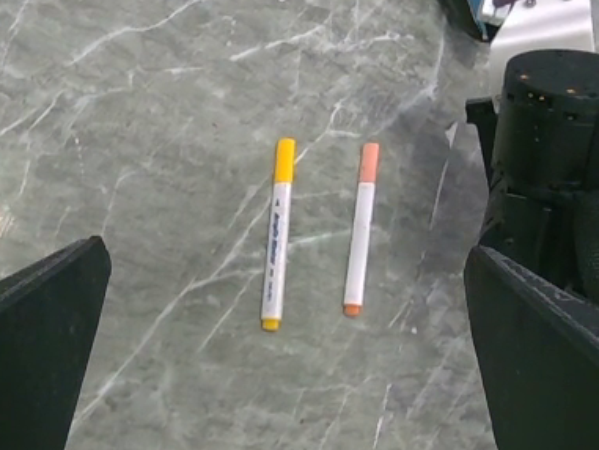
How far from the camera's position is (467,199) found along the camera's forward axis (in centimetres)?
49.6

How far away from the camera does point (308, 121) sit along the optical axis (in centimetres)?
42.4

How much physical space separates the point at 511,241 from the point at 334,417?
0.177 m

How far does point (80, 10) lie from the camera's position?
1.150ft

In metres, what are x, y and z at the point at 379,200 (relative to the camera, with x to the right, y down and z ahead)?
(0.059, -0.018, 0.448)

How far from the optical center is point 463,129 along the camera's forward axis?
0.504 meters

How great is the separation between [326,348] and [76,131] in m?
0.206

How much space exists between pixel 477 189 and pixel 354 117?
131 millimetres

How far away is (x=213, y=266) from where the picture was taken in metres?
0.375

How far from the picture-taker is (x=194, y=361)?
0.362m

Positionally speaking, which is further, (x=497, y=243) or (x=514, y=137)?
(x=497, y=243)

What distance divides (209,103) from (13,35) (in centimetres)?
11.7

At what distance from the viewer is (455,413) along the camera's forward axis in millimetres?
460

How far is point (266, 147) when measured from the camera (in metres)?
0.404

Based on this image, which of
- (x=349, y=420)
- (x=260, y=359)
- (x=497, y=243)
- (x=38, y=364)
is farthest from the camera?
(x=349, y=420)

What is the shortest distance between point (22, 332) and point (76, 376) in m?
0.028

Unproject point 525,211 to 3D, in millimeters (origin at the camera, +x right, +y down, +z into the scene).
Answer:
(107, -6, 288)

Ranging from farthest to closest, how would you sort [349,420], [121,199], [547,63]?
[349,420] → [121,199] → [547,63]

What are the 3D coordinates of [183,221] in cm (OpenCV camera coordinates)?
(-6.9, -0.3, 36.9)

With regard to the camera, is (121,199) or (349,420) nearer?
(121,199)

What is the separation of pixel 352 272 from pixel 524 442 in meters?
0.311

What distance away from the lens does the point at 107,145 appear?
13.78 inches

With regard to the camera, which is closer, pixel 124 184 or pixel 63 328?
pixel 63 328
